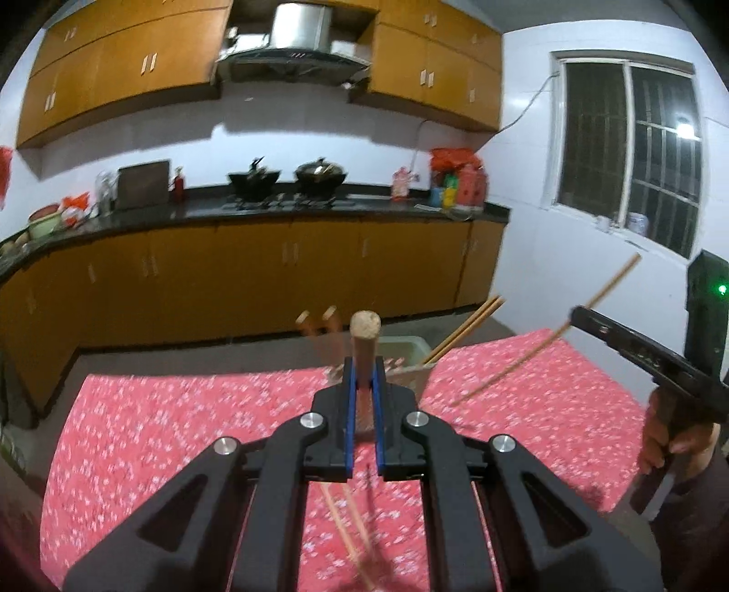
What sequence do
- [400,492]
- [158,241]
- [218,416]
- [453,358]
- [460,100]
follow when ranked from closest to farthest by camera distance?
[400,492], [218,416], [453,358], [158,241], [460,100]

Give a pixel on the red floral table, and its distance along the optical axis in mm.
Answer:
[182, 433], 328 mm

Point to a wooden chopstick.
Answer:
(365,337)

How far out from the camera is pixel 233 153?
151.7 cm

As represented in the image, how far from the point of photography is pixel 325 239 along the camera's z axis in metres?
1.449

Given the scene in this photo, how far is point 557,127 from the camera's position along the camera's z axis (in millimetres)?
1329

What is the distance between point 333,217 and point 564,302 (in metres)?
1.550

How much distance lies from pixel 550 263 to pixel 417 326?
3.416 feet

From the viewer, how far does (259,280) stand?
4.622 ft

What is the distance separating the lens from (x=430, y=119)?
184.8 cm

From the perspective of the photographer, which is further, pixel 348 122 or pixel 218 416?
pixel 348 122

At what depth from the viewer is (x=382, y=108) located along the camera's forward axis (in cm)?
170.3

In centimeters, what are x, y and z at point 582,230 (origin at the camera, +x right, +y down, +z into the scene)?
(136.7, -41.4, 131.0)

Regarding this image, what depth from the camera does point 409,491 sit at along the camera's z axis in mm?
305

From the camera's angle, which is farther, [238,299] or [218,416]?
[238,299]

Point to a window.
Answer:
(629, 150)

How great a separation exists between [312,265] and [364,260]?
30.2cm

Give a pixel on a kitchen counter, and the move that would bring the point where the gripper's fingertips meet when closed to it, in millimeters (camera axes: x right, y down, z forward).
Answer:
(274, 212), offset (-435, -448, 1146)

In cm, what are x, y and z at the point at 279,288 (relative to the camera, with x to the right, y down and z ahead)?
(-45.2, -4.7, 147.4)

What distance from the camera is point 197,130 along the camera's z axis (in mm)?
1350

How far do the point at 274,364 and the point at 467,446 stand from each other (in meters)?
1.479

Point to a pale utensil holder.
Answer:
(406, 353)
